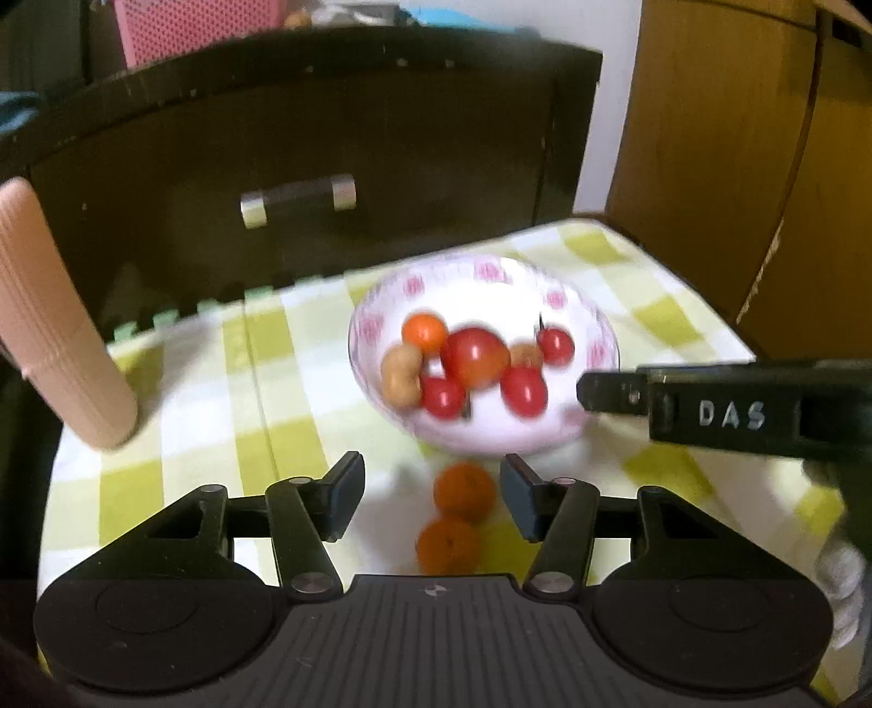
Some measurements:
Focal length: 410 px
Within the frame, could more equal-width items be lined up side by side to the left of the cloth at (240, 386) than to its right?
no
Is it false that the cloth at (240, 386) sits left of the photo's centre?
no
